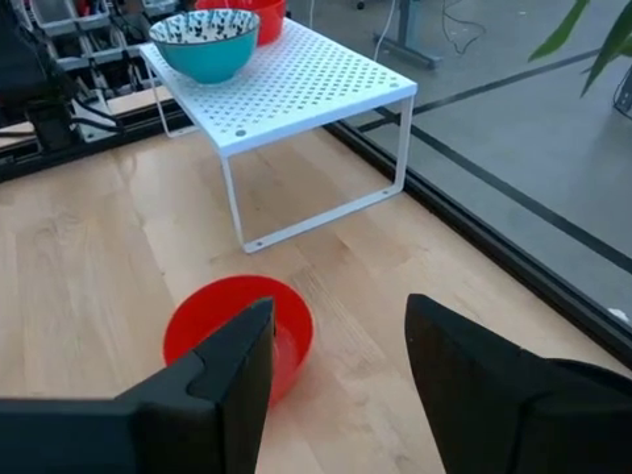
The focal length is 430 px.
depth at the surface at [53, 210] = 53.5 cm.
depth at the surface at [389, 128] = 227.8 cm.
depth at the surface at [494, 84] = 267.5 cm.
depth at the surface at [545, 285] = 39.5 cm.
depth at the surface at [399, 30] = 314.4 cm.
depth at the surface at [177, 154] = 62.3 cm.
